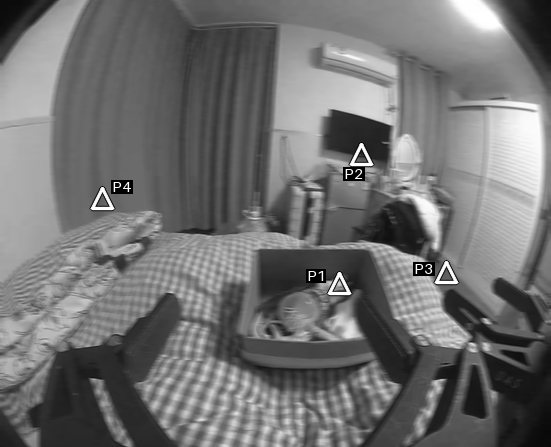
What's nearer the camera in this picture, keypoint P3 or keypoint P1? keypoint P1
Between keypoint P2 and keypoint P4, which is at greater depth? keypoint P2
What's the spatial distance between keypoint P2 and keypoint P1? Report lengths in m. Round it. 2.0
